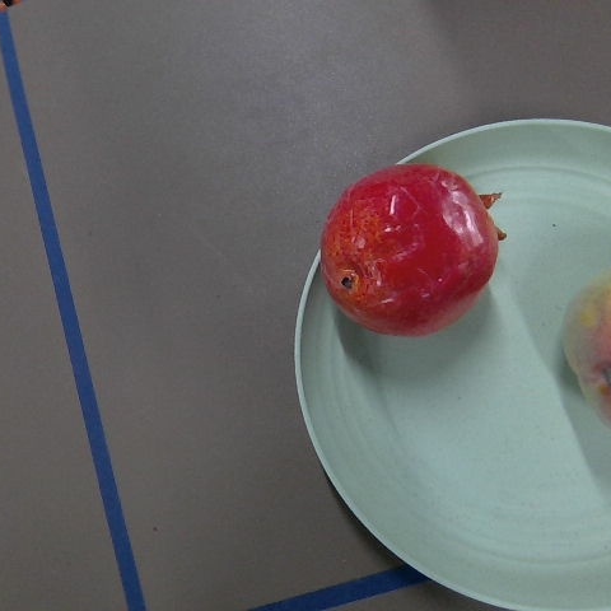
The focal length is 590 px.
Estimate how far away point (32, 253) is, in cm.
35.9
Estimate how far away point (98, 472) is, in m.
0.33
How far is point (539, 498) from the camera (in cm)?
28.1
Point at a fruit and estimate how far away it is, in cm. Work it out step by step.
Pixel: (409, 241)
Edges: (369, 327), (446, 169)
Apparent size = sqrt((446 - 369)**2 + (327 - 169)**2) = 176 px
Actual size ~ 7.6 cm
Depth = focal length * actual size / apparent size = 590 * 7.6 / 176 = 25.5 cm
